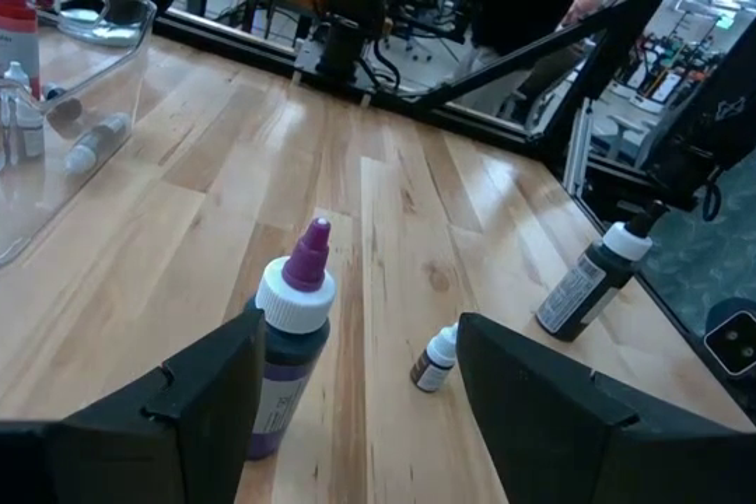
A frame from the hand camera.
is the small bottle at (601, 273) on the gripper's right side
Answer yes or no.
Yes
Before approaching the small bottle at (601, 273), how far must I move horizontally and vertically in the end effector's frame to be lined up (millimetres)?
Right: 180 mm and down: 64 mm
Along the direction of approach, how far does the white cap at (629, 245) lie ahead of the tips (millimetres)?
Approximately 194 mm
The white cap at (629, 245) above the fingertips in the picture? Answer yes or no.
Yes
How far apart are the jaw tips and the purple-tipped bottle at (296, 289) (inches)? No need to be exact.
Approximately 2 in
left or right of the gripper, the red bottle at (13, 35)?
Left
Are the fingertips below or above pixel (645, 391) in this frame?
Above
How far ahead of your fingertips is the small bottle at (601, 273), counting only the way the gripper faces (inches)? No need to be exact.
Approximately 8 in
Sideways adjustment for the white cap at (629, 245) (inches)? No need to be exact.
Right: 8 in
